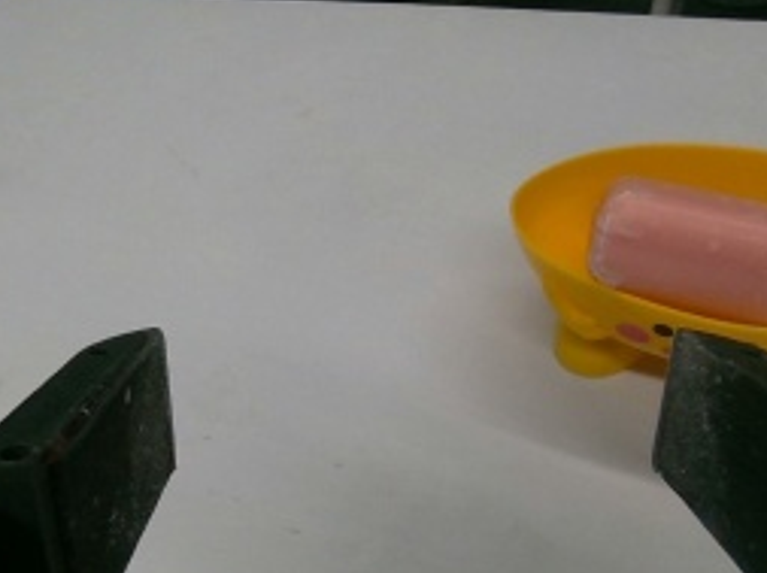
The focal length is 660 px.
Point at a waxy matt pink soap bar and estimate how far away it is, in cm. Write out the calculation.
Pixel: (747, 256)
Edges: (739, 318), (761, 205)
Span in pixels = sqrt((761 - 739)^2 + (318 - 205)^2) = 115 px
True span: about 3.1 cm
Distance = focal length * true span / span in pixels = 660 * 3.1 / 115 = 17.8 cm
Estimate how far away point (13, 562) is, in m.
0.07
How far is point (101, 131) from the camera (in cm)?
39.6
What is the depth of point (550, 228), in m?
0.22
